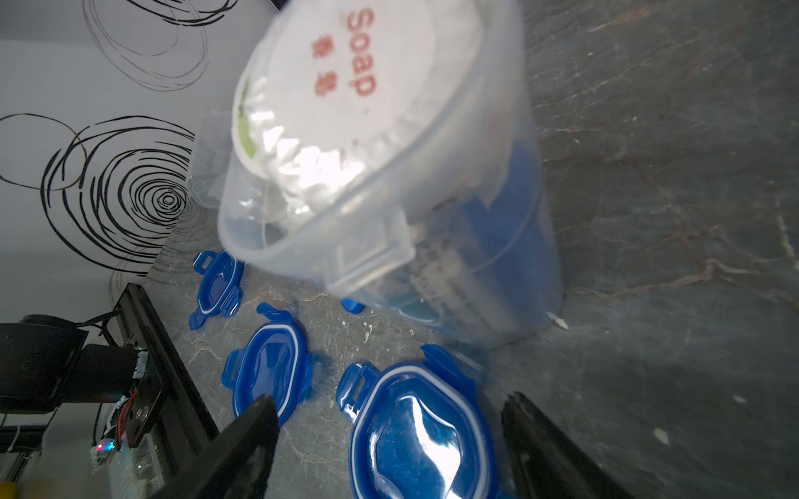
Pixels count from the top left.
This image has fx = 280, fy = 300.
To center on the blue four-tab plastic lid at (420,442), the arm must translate right.
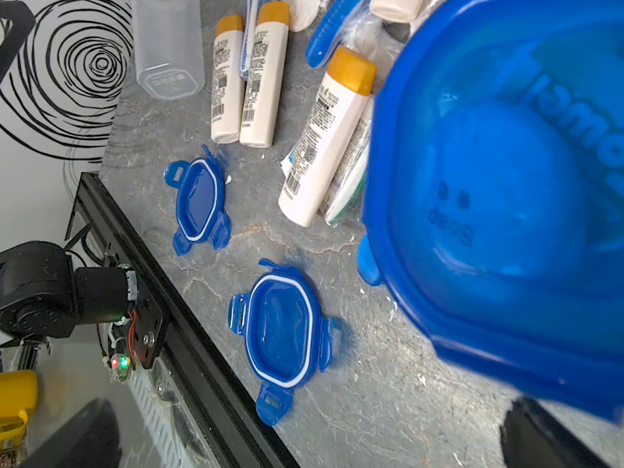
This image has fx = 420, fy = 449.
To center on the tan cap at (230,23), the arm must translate left.
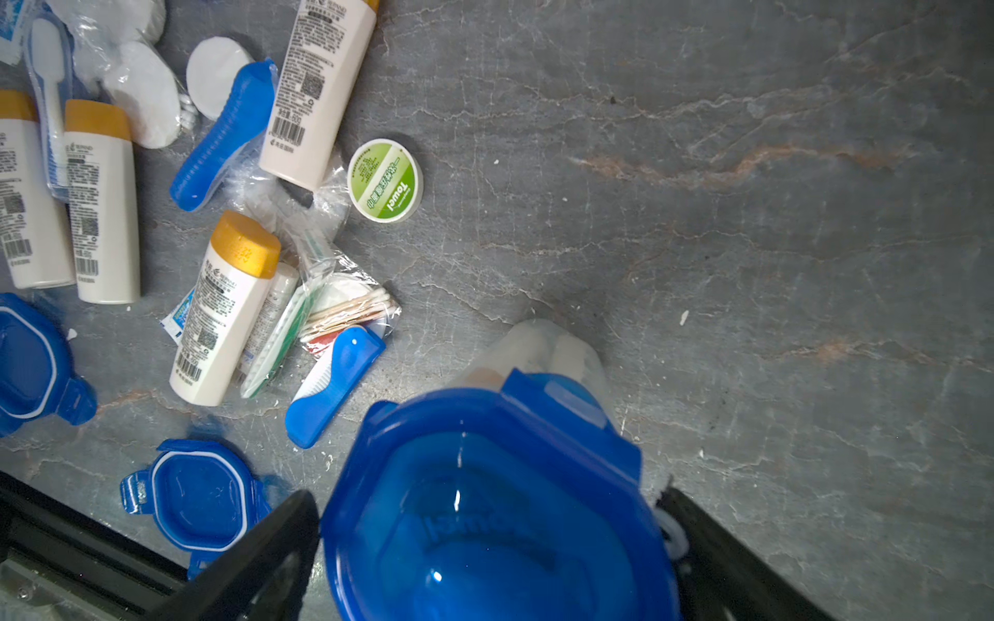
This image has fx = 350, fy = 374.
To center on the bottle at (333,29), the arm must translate left.
